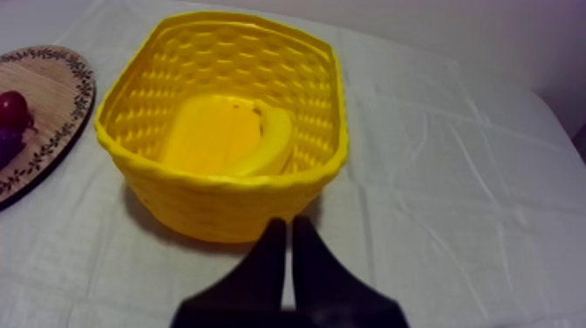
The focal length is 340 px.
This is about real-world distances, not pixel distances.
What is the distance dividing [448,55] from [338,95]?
0.504 meters

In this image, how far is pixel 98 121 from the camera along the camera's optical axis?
189mm

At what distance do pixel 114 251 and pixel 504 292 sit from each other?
0.384m

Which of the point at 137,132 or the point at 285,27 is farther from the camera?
the point at 285,27

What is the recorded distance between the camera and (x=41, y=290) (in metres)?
0.201

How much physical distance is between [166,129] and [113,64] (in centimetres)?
17.5

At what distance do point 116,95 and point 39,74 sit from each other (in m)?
0.277

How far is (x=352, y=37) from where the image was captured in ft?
1.940

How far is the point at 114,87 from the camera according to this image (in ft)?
0.704

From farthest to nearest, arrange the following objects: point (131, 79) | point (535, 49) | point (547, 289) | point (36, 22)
point (535, 49), point (36, 22), point (547, 289), point (131, 79)

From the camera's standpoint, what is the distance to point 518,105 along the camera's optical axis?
1.982ft

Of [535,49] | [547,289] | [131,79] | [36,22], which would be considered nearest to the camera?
[131,79]

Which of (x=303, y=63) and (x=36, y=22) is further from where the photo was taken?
(x=36, y=22)

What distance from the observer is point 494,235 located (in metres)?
0.351

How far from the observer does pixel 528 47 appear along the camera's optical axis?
61.0 cm

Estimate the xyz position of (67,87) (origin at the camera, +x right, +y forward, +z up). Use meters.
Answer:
(-0.295, 0.343, 0.097)

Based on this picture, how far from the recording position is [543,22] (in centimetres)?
56.2

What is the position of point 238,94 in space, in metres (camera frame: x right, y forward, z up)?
(-0.077, 0.395, 0.084)

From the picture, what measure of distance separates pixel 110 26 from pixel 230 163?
364 mm

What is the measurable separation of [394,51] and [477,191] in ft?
1.072

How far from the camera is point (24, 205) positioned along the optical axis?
0.792 feet

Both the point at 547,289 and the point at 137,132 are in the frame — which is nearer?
the point at 137,132

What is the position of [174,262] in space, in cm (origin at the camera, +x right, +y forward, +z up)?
(-10.4, 25.4, -7.9)
